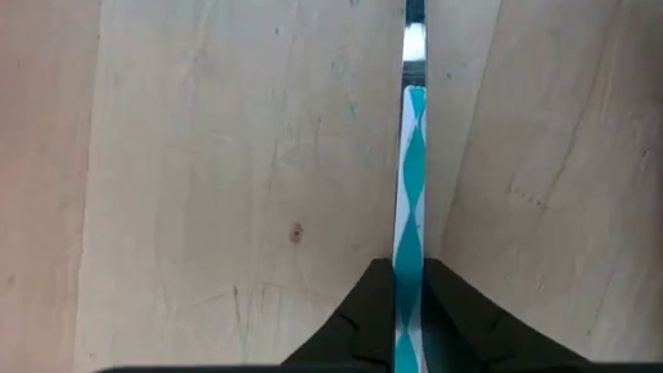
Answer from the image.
Of the teal-and-white patterned utensil handle @ (x=409, y=184) and pixel (x=342, y=324), the lower depth value goes to pixel (x=342, y=324).
Along the camera's viewing axis, pixel (x=362, y=157) is 10.3 cm out.
The distance from the camera to pixel (x=488, y=163) is 10.0 cm.
The z-distance from the camera to pixel (x=401, y=284) is 9.7 cm.
In this image, the depth of pixel (x=179, y=300) is roughly 11.2 cm.
The z-distance from the camera to pixel (x=395, y=7) is 9.7 cm.
Pixel (x=246, y=54) has a depth from the camera of 10.1 cm.
